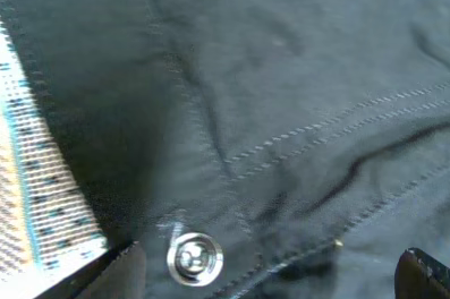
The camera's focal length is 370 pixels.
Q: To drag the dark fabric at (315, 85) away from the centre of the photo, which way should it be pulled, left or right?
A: right
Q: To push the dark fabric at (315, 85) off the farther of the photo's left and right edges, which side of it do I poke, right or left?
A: right
